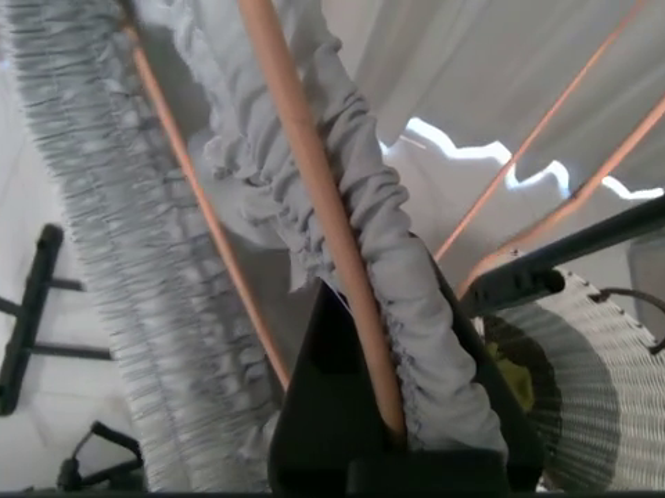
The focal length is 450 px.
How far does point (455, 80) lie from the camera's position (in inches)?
41.94

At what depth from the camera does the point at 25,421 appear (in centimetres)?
91.9

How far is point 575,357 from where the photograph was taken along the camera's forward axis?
946mm

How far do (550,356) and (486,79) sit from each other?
661 mm

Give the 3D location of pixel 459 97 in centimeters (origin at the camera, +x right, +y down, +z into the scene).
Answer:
(32.0, -38.4, 112.8)

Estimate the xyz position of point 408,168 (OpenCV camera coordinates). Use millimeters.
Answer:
(218, -235, 1299)

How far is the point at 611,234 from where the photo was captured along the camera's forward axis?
33.3 cm

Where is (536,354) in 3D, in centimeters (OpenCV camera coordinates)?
(48.6, 25.2, 105.9)

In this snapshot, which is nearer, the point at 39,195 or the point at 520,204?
the point at 39,195

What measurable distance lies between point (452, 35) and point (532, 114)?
0.37 metres

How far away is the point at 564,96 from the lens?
1052 millimetres

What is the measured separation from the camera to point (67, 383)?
95.6 cm

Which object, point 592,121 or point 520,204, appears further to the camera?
point 520,204

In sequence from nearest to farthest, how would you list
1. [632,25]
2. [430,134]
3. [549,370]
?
[632,25], [549,370], [430,134]

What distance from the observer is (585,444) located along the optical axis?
92.8 cm

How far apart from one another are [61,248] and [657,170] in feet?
5.26

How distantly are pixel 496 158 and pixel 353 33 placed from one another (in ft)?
2.09

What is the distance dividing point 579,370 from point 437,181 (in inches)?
24.74

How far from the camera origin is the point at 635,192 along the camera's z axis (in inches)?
56.33

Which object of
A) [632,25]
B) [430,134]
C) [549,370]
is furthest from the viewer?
[430,134]

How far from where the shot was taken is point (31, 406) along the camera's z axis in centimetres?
92.9

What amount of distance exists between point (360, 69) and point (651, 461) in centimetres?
97.9
